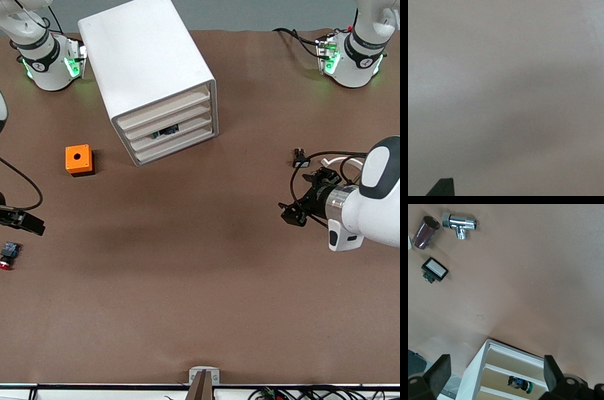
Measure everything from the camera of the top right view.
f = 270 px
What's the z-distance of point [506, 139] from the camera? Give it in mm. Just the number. 484
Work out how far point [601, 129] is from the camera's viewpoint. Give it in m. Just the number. 0.434
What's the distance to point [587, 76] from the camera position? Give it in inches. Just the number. 16.7
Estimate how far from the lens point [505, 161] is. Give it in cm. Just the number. 49.2
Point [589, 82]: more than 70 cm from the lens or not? no
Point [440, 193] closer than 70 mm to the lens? no
